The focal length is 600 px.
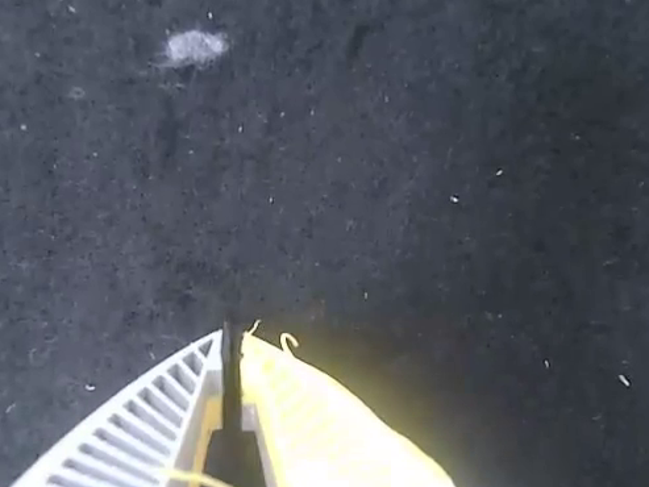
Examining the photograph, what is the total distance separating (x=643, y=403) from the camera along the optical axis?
0.457ft

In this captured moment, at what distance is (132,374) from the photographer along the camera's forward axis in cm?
13.0

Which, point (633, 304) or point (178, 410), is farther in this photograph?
point (633, 304)

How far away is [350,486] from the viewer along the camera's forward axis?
8.3cm

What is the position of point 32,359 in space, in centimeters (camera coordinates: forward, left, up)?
(12.8, 6.4, -2.6)

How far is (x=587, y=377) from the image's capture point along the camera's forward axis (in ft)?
0.456

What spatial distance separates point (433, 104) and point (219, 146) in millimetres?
51

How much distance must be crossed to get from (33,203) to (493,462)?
0.119 metres

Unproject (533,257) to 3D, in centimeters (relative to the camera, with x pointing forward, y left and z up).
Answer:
(14.1, -4.8, -0.3)

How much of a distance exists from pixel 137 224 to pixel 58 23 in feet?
0.169

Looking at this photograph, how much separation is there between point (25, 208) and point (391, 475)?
9.9 cm

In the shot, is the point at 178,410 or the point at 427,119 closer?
the point at 178,410

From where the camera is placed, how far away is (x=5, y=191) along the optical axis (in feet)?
0.435

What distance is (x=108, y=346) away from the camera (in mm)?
130

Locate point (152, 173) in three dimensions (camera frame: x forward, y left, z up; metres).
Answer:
(0.136, 0.039, 0.016)

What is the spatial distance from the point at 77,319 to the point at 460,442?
90 mm

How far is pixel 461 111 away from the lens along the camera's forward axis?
143mm

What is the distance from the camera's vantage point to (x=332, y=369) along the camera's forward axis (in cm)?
13.4

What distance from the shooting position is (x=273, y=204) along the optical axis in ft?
0.449

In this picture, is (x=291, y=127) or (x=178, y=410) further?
(x=291, y=127)

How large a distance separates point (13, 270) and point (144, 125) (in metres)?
0.044
